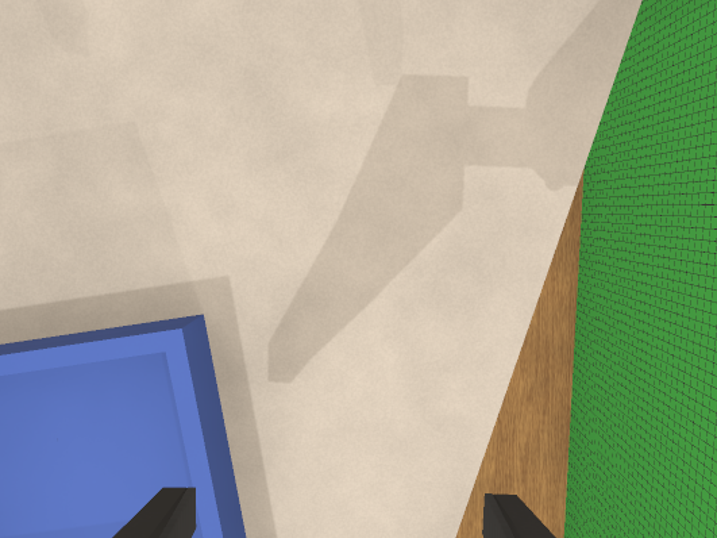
Between the surface at (523, 6) and the surface at (582, 464), the object deeper in the scene is the surface at (582, 464).
Seen from the camera, the tray at (72, 465) lies at a depth of 17 centimeters.
In camera coordinates, the surface at (504, 353) has a depth of 17 centimeters.
The estimated depth of the surface at (50, 346) from the camera is 15 centimeters.
The camera is separated from the surface at (178, 331) by 15 centimeters.
The estimated depth of the surface at (31, 315) from the camera is 17 centimeters.
The photo places the surface at (478, 99) at a depth of 17 centimeters.
